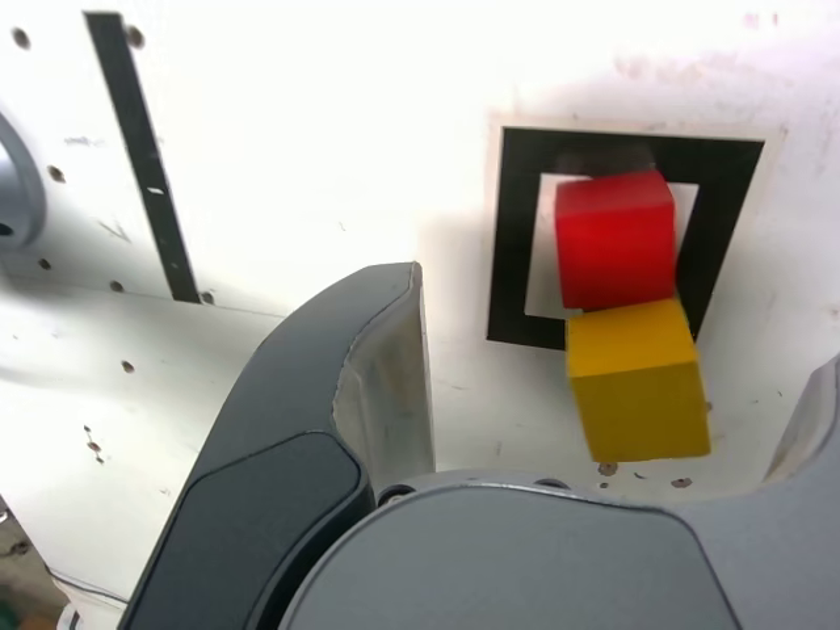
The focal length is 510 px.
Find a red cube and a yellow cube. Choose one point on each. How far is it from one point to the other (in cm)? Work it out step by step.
Red cube: pixel (613, 222), depth ≈ 17.7 cm
Yellow cube: pixel (631, 355), depth ≈ 17.0 cm
Difference across the image ≈ 4.5 cm
Depth difference = 17.7 - 17.0 = 0.7 cm
Total distance = √(difference across the image² + depth difference²) = √(4.5² + 0.7²) = 4.6 cm
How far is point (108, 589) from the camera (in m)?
0.56
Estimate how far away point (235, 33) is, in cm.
21.6
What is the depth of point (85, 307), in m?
0.33
